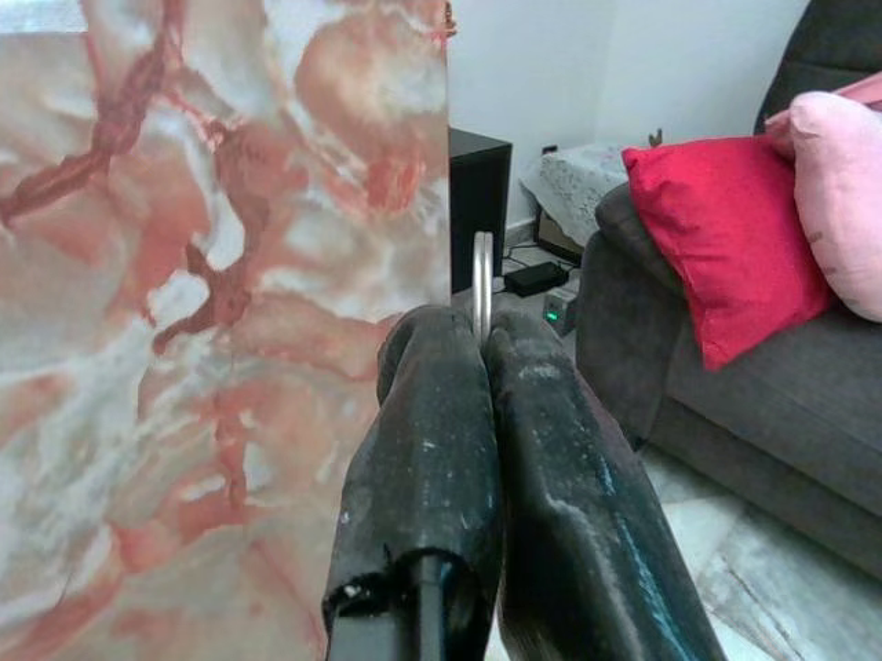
<question>Give me the width of the red cushion seen at <695, 227>, please. Tell me briefly.</question>
<answer>Looks like 7.0 inches.</answer>
<question>Check the length of the red cushion seen at <695, 227>. Answer in a sentence.</question>
<answer>That's around 11.5 inches.</answer>
<question>Measure how far the red cushion seen at <695, 227> and the pink cushion seen at <848, 192> are from each other. Tell me briefly.</question>
<answer>Approximately 6.8 inches.</answer>
